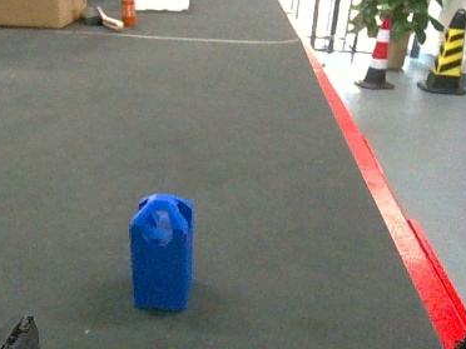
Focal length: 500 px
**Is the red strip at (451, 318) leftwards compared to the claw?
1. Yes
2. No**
2. No

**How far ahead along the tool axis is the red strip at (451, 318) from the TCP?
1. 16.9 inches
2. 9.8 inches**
2. 9.8 inches

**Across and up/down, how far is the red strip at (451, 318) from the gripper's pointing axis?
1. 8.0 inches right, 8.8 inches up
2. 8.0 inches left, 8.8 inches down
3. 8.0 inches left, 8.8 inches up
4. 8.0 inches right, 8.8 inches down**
4. 8.0 inches right, 8.8 inches down

